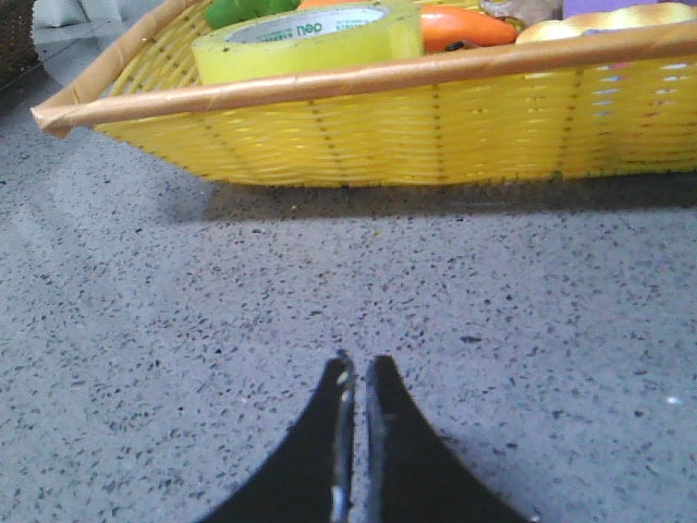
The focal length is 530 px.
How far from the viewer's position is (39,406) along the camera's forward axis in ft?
0.590

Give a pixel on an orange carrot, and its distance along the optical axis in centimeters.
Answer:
(468, 28), 32.8 centimeters

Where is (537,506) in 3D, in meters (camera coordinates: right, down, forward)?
(0.045, 0.063, 0.132)

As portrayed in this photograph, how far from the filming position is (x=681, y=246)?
0.193m

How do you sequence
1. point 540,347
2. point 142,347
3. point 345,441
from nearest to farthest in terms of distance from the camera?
point 345,441 < point 540,347 < point 142,347

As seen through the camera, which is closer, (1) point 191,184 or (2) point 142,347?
(2) point 142,347

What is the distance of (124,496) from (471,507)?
12.2 centimetres

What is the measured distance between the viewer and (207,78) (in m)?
0.240

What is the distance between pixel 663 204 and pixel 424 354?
119mm

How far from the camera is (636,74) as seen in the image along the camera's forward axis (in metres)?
0.169

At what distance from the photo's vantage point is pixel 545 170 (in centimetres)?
22.2

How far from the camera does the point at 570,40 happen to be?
0.166 meters

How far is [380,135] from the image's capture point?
0.686 ft

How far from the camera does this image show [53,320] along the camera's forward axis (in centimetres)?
21.3

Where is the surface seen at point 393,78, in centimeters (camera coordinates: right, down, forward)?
(1.4, -5.7, 17.8)

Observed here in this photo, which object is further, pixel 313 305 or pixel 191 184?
pixel 191 184

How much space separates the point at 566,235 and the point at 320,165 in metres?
0.105

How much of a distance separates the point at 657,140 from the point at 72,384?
8.90 inches
